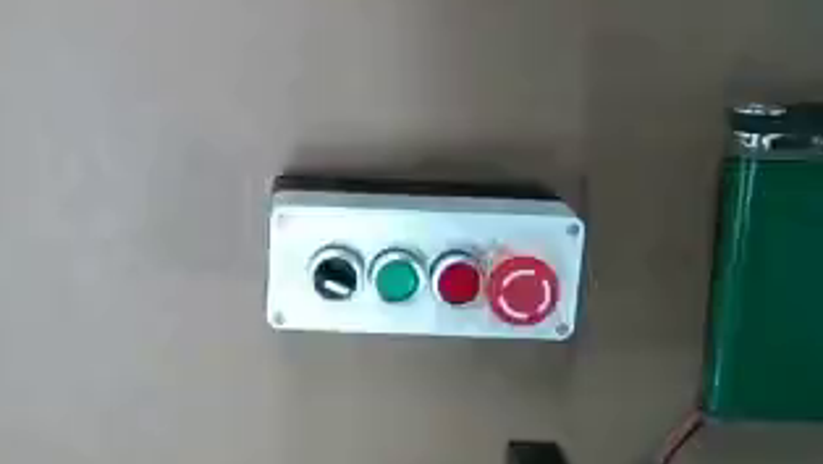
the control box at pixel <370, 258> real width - 3.0 inches.
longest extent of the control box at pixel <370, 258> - 6.7 inches.
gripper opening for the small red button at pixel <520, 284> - 1.4 inches.
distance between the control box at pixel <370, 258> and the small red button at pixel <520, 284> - 3.2 inches.
